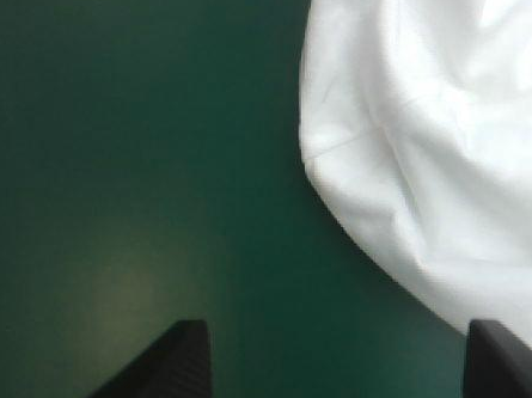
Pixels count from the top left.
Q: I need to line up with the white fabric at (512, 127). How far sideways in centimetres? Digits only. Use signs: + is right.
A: +6.7
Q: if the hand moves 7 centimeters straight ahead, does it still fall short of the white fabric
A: yes
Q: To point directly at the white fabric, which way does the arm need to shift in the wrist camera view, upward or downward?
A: up
